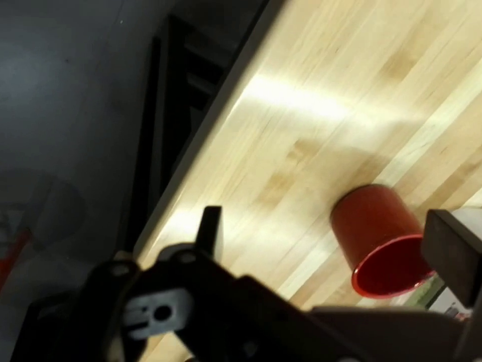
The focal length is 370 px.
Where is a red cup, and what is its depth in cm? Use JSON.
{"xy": [375, 224], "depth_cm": 34.1}
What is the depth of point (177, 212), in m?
0.357
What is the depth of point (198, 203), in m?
0.355
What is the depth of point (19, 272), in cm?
166.9
